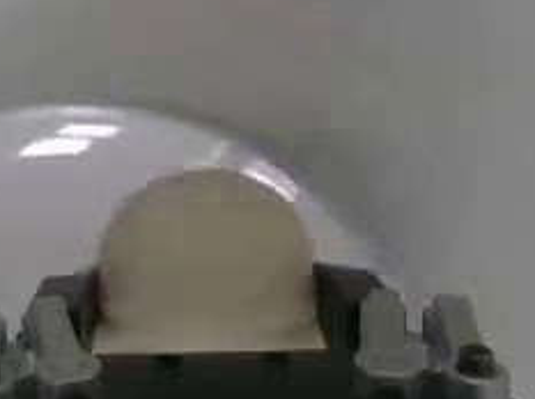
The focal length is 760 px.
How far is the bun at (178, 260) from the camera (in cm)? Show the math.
Actual size: about 6.6 cm
Edges: (98, 262), (311, 258)
Apparent size = sqrt((311 - 98)^2 + (262 - 258)^2) = 213 px
Depth = focal length * actual size / apparent size = 760 * 6.6 / 213 = 23.5 cm
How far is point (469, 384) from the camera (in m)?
0.154
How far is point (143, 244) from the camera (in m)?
0.234
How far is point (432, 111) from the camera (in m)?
0.373
